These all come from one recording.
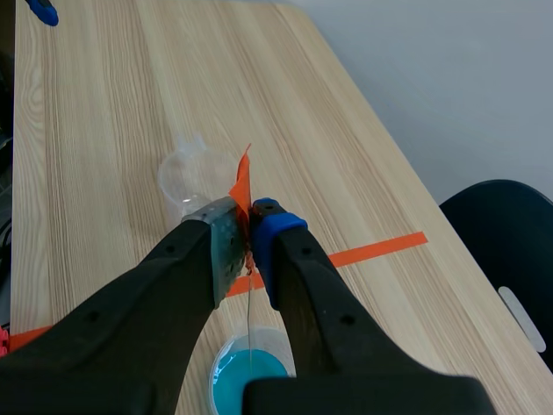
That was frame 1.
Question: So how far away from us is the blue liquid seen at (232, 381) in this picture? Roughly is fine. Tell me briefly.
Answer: I'd say 35 cm.

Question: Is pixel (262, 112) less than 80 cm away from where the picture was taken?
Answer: Yes

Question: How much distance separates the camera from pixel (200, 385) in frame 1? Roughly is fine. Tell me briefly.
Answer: 35 cm, roughly.

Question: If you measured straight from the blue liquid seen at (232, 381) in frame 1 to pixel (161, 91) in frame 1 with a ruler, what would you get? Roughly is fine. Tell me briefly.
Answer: Around 46 cm, point to point.

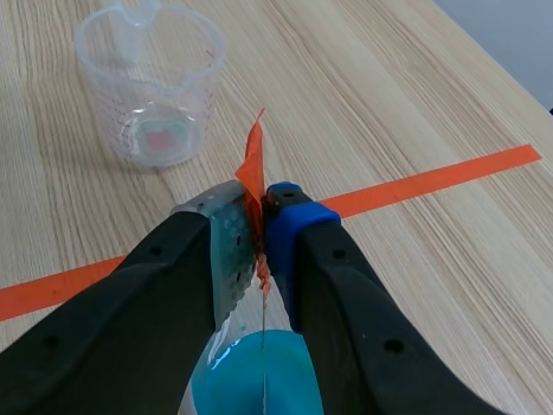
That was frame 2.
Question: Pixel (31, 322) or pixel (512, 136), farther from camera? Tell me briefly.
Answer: It's pixel (512, 136).

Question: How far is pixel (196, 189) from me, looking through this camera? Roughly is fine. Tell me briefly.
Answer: Approximately 34 cm.

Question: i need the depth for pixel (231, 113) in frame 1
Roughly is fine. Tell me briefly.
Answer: Close to 58 cm.

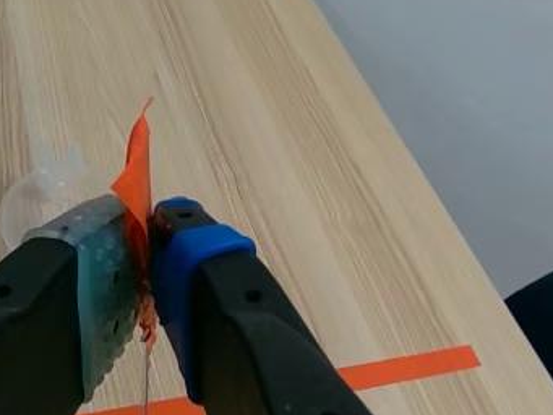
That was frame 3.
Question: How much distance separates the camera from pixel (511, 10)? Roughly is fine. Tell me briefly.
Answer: It's roughly 90 cm from the lens.

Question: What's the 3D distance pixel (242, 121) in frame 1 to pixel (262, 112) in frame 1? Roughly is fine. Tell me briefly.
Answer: That's roughly 4 cm.

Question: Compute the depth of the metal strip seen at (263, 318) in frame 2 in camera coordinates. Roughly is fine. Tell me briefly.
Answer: It's roughly 29 cm from the lens.

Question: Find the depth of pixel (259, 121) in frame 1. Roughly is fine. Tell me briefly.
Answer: Roughly 59 cm.

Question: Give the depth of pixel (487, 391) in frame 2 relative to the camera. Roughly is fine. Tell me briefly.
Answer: 28 cm, roughly.

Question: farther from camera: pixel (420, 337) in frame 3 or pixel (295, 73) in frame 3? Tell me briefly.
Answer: That's pixel (295, 73) in frame 3.

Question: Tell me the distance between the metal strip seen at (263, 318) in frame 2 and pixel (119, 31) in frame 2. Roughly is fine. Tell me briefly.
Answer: That's roughly 22 cm.

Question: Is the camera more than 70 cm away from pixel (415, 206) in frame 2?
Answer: No

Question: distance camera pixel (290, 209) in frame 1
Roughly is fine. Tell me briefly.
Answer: I'd say 50 cm.

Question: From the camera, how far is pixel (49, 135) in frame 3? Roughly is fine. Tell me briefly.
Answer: That's 55 cm.

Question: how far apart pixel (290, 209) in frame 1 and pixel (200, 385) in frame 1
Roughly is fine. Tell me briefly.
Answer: roughly 25 cm

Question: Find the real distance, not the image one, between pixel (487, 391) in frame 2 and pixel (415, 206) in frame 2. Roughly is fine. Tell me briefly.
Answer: They're about 14 cm apart.

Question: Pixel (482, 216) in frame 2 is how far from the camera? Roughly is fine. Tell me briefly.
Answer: It's roughly 37 cm from the lens.

